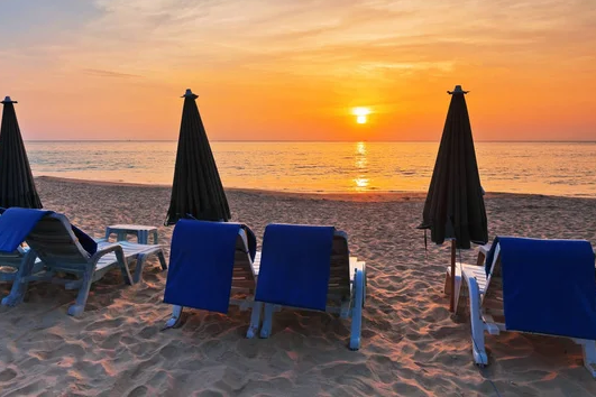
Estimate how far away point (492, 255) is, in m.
3.402
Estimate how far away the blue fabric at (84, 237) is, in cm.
436.7
